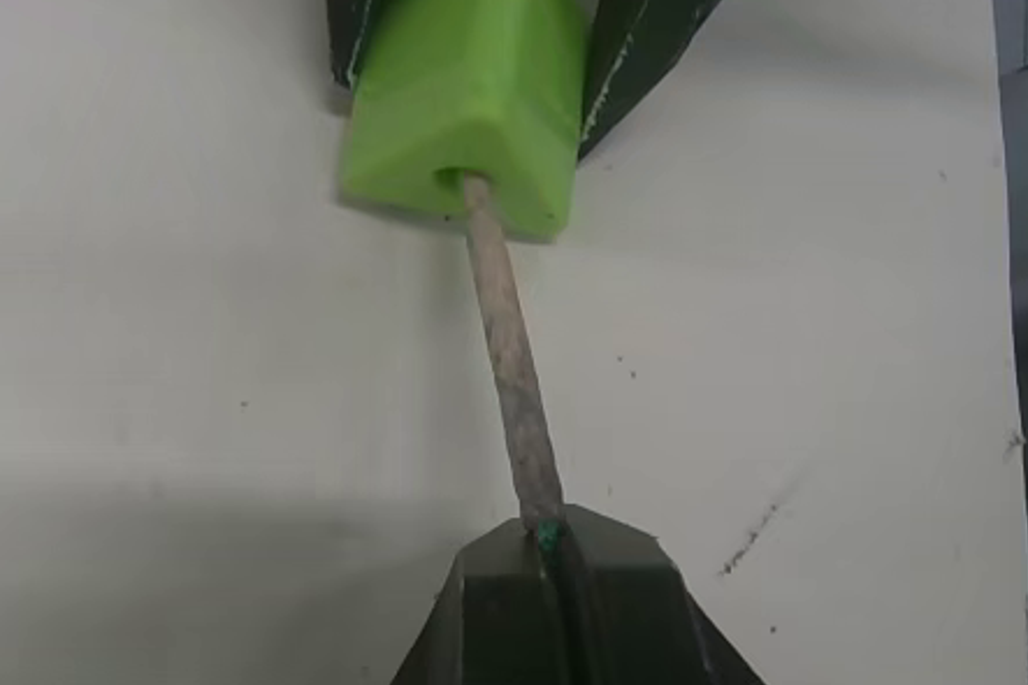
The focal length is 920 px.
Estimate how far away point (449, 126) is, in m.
0.11
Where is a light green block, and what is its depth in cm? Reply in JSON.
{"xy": [472, 68], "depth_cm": 10.7}
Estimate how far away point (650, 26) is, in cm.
11.3
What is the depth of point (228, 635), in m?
0.11
